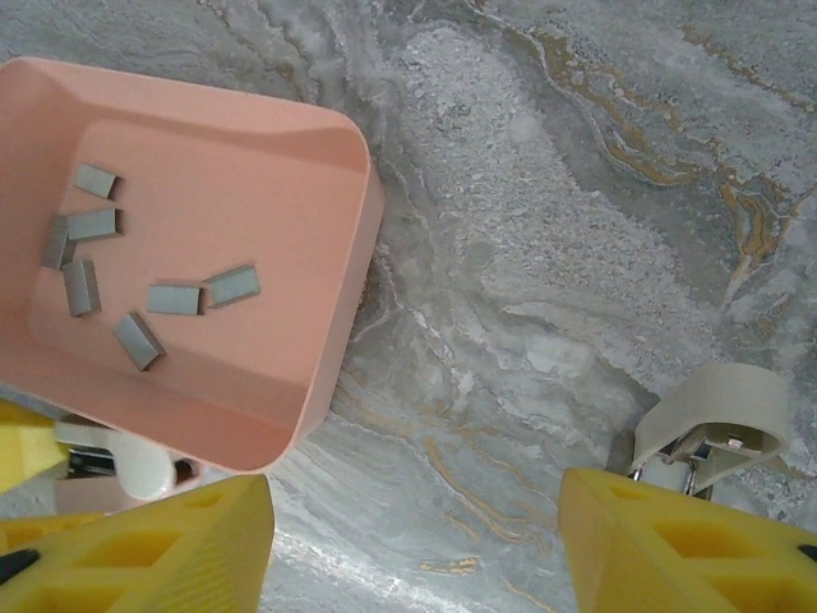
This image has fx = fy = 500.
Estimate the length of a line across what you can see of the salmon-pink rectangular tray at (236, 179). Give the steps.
Real size ≈ 13.3 cm
Edges: (141, 435), (200, 87)
Apparent size = √((200 − 141)² + (435 − 87)²) = 353 px
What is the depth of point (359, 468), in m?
0.206
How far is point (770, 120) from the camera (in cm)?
18.2
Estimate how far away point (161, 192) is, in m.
0.235
